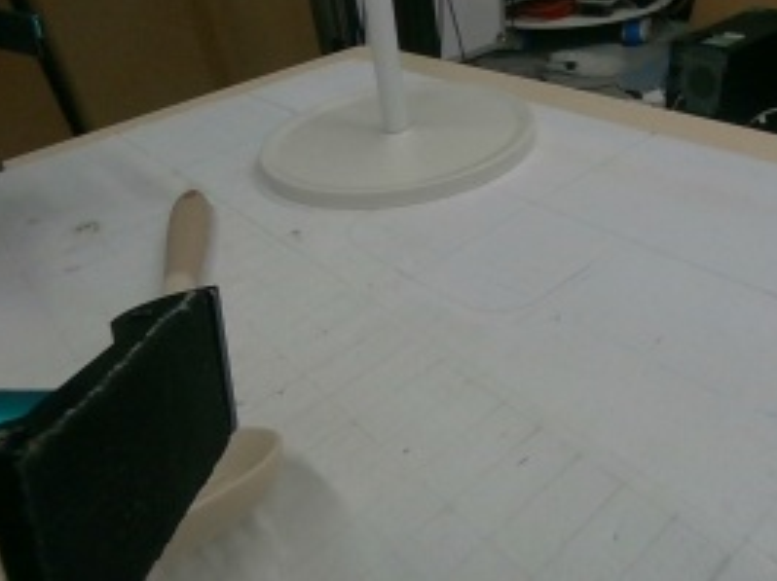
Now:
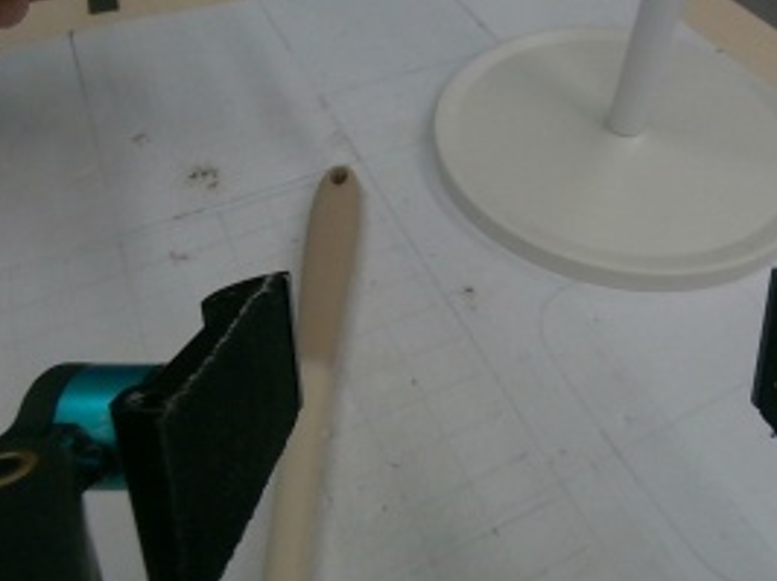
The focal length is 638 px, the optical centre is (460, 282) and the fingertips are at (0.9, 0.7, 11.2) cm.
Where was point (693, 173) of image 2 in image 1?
[447, 138]
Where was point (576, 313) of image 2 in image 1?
[375, 224]
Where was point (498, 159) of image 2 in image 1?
[307, 163]
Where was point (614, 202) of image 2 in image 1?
[393, 163]
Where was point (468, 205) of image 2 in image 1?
[290, 190]
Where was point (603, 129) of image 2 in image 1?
[381, 133]
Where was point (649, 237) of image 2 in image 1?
[419, 172]
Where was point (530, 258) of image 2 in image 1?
[338, 206]
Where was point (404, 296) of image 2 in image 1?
[247, 246]
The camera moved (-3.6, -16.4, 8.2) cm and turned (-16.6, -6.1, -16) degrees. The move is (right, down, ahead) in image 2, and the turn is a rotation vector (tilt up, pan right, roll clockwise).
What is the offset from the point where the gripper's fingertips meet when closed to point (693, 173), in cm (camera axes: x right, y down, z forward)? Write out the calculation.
Match in image 1: (447, 138)
Lens distortion: small
Without the rotation = (447, 138) rotated by (16.6, 6.1, 16) degrees = (591, -63)
Parallax in y = -63 − 173 = -236 px
Pixels from centre = -63 − 282 = -345 px
Depth = (focal length × move down − pixels from centre × move ahead) ÷ parallax = (638 × (-16.4) − (-345) × 8.2) ÷ (-236) = (-10463.2 − (-2829)) ÷ (-236) = -7634.2 ÷ (-236) = 32.3 cm
Right of the camera = (x − centre x) × depth ÷ focal length = (693 − 460) × 32.3 ÷ 638 = 11.8 cm
Down from the camera = (y − centre y) × depth ÷ focal length = (173 − 282) × 32.3 ÷ 638 = -5.5 cm
Offset = (right, down, depth) − fingertips = (11.8, -5.5, 32.3) − (0.9, 0.7, 11.2) = (10.9, -6.2, 21.1) cm
Between the fingers? no
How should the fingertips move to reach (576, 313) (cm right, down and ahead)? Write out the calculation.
Match in image 1: (375, 224)
Lens distortion: small
Without the rotation = (375, 224) rotated by (16.6, 6.1, 16) degrees = (487, 17)
Parallax in y = 17 − 313 = -296 px
Pixels from centre = 17 − 282 = -265 px
Depth = (focal length × move down − pixels from centre × move ahead) ÷ parallax = (638 × (-16.4) − (-265) × 8.2) ÷ (-296) = (-10463.2 − (-2173)) ÷ (-296) = -8290.2 ÷ (-296) = 28.0 cm
Right of the camera = (x − centre x) × depth ÷ focal length = (576 − 460) × 28.0 ÷ 638 = 5.1 cm
Down from the camera = (y − centre y) × depth ÷ focal length = (313 − 282) × 28.0 ÷ 638 = 1.4 cm
Offset = (right, down, depth) − fingertips = (5.1, 1.4, 28.0) − (0.9, 0.7, 11.2) = (4.2, 0.7, 16.8) cm
Between the fingers? no
